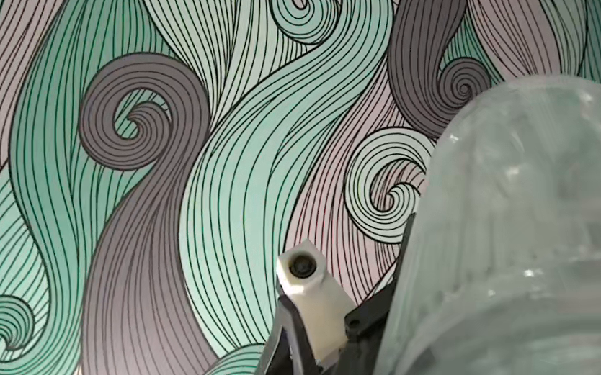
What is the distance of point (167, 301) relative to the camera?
78.9 centimetres

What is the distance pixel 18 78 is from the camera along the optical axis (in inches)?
28.87

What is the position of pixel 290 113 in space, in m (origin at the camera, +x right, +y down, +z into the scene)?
(-0.009, -0.109, 0.746)

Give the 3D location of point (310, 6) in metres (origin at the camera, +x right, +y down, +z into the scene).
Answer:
(0.018, -0.261, 0.721)

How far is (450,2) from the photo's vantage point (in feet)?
2.36

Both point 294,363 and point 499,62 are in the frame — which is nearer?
point 294,363

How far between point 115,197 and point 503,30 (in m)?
0.64

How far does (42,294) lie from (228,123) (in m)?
0.33

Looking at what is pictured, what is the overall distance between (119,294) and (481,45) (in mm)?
647

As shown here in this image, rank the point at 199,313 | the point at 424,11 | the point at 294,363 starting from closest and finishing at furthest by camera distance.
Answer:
the point at 294,363, the point at 424,11, the point at 199,313

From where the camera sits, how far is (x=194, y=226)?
77.1cm

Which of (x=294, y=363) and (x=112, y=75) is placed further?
(x=112, y=75)

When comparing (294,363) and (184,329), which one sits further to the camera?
(184,329)

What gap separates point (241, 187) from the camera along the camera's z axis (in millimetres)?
762

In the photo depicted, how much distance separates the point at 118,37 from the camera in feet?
2.39

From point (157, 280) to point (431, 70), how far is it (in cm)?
50.3

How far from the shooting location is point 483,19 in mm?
723

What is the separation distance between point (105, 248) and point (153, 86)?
22.5 centimetres

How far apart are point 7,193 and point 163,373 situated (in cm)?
32.1

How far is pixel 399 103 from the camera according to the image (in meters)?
0.74

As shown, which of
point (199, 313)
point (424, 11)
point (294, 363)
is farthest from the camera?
point (199, 313)

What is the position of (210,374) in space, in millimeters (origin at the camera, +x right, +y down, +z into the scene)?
(-120, 247, 809)

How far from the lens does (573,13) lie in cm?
72.0
